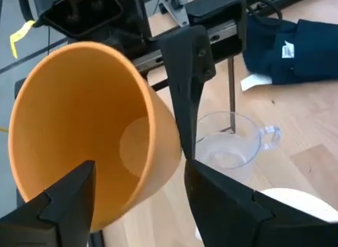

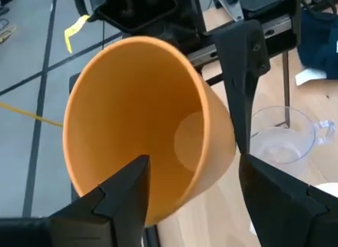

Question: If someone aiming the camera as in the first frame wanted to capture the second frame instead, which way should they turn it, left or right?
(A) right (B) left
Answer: (B) left

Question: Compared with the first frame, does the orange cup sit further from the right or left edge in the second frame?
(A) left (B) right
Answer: (A) left

